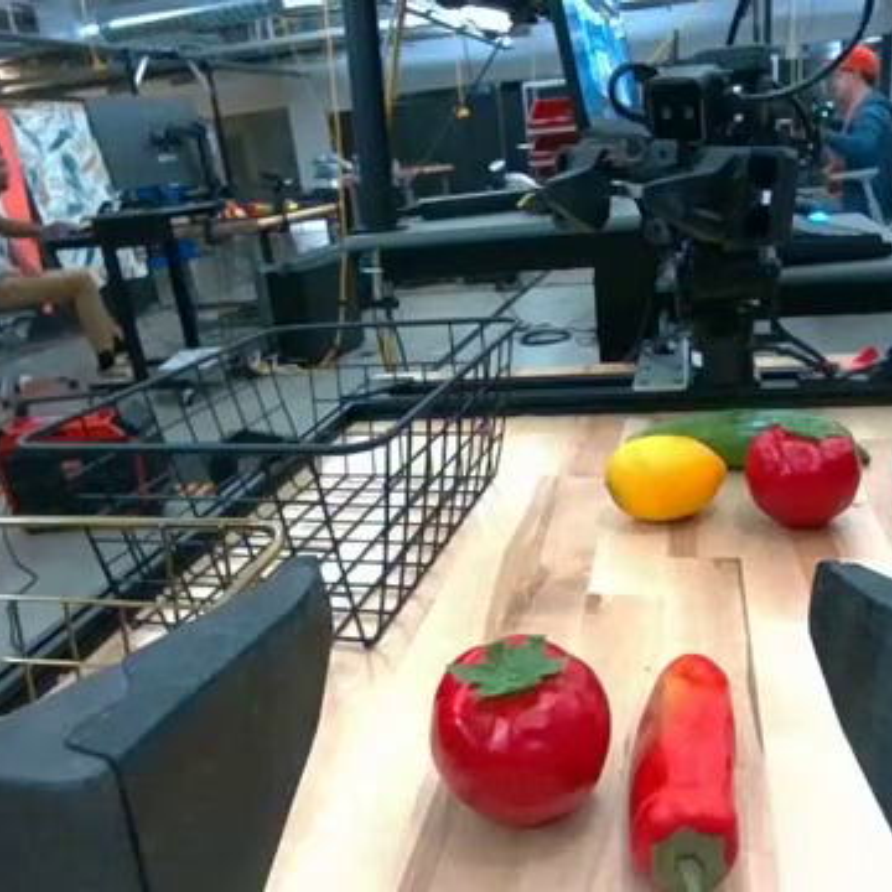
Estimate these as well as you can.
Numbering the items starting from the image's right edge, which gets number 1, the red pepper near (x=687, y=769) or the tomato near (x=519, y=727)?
the red pepper

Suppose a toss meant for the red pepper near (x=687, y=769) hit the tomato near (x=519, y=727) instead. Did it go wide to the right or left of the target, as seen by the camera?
left

